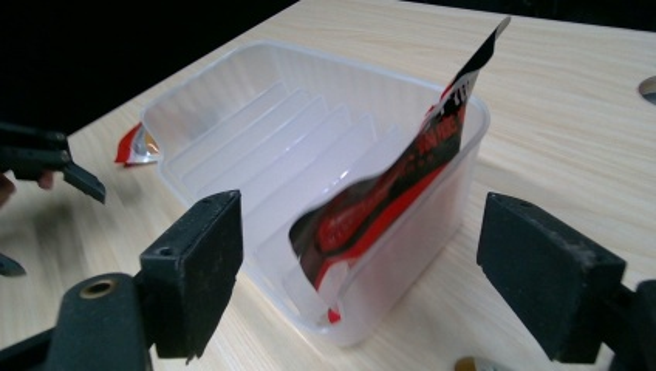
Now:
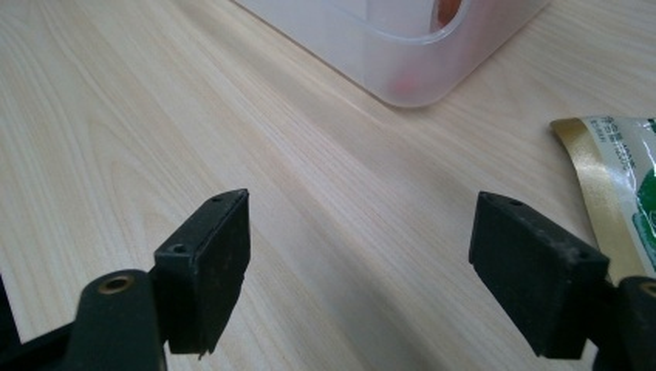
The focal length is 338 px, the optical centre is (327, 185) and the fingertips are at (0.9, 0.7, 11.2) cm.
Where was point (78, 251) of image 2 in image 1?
out of view
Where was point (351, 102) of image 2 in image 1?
[304, 337]
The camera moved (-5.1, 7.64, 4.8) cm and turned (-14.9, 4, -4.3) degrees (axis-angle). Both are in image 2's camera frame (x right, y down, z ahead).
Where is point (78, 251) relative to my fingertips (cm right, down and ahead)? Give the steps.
In image 1: out of view, so can't triangulate
Depth by eye ≈ 16.0 cm
Right of the camera ≈ -12.0 cm
Down from the camera ≈ 3.2 cm
From the fingertips = (right, down, depth) − fingertips = (-12.0, 3.2, 16.0) − (0.9, 0.7, 11.2) = (-12.9, 2.5, 4.8) cm
Would closing now pinch that exact spot? no
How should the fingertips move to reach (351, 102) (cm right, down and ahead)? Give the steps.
In image 1: (304, 337)
Lens distortion: small
With the camera's turn undone = (304, 337) rotated by (14.9, -4, 4.3) degrees = (275, 238)
Disparity in y = 238 − 102 = 136 px
Pixels from centre = 238 − 185 = 53 px
Depth = (focal length × move down − pixels from centre × move ahead) ÷ disparity = (338 × 7.64 − 53 × 4.8) ÷ 136 = (2582.32 − 254.4) ÷ 136 = 2327.92 ÷ 136 = 17.1 cm
Right of the camera = (x − centre x) × depth ÷ focal length = (351 − 327) × 17.1 ÷ 338 = 1.2 cm
Down from the camera = (y − centre y) × depth ÷ focal length = (102 − 185) × 17.1 ÷ 338 = -4.2 cm
From the fingertips = (right, down, depth) − fingertips = (1.2, -4.2, 17.1) − (0.9, 0.7, 11.2) = (0.3, -4.9, 5.9) cm
Would closing now pinch that exact spot? no
